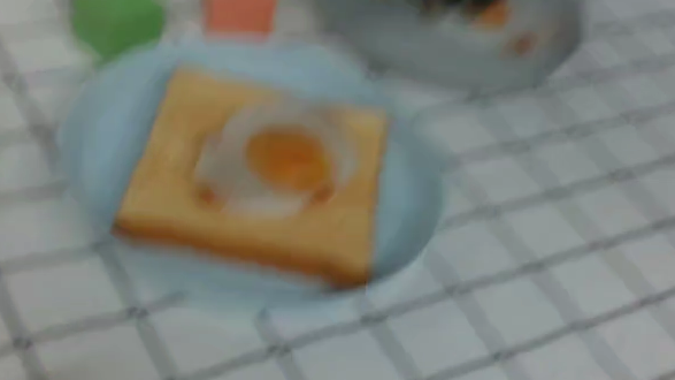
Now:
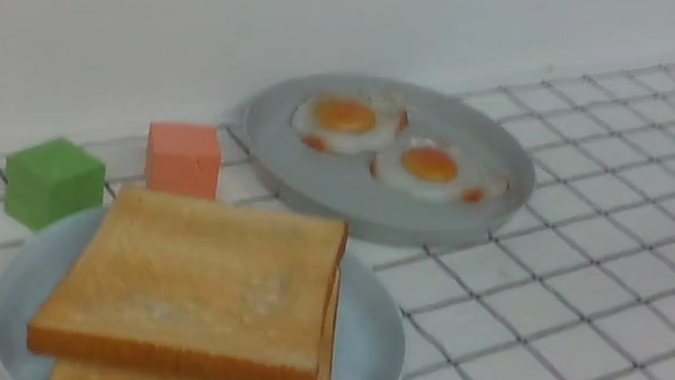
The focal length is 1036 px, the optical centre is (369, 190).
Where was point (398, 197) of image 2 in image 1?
[449, 41]
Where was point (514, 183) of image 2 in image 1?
[563, 33]
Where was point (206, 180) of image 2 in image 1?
[262, 19]
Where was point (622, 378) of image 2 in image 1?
[644, 237]
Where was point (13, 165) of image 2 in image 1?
[76, 2]
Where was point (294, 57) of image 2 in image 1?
out of view
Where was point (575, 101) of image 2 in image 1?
out of view
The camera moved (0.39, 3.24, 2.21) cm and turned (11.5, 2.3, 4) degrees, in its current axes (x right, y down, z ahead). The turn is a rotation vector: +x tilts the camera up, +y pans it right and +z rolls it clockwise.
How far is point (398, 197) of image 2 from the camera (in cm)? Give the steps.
In image 1: (449, 41)
Lens distortion: small
Corrected for the turn = (449, 41) rotated by (-11.5, -2.3, -4) degrees = (403, 246)
Shift in y = 246 - 197 = 49 px
Pixels from centre = 246 - 190 = 56 px
Depth = (focal length * move down - pixels from centre * move ahead) / shift = (1036 * 3.24 - 56 * 2.21) / 49 = (3356.64 - 123.76) / 49 = 3232.88 / 49 = 66.0 cm
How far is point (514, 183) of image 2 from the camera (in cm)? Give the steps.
In image 1: (563, 33)
Lens distortion: small
Corrected for the turn = (563, 33) rotated by (-11.5, -2.3, -4) degrees = (514, 231)
Shift in y = 231 - 183 = 48 px
Pixels from centre = 231 - 190 = 41 px
Depth = (focal length * move down - pixels from centre * move ahead) / shift = (1036 * 3.24 - 41 * 2.21) / 48 = (3356.64 - 90.61) / 48 = 3266.03 / 48 = 68.0 cm
